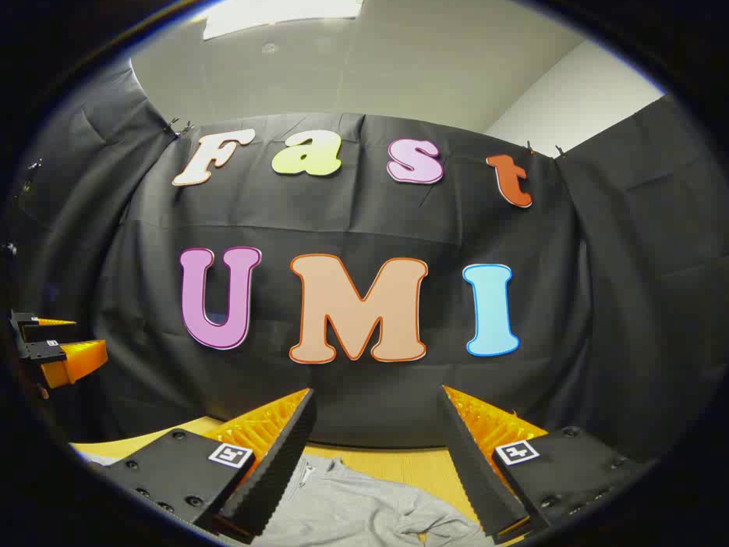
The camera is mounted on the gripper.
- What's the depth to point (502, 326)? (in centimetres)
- 65.7 centimetres.
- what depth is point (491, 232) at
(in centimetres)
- 79.1 centimetres.
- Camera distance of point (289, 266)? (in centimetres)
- 70.4 centimetres.
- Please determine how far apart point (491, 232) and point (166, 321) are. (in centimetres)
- 109.2 centimetres.
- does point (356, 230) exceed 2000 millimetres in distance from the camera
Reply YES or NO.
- NO.
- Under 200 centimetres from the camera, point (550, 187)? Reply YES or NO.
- YES.
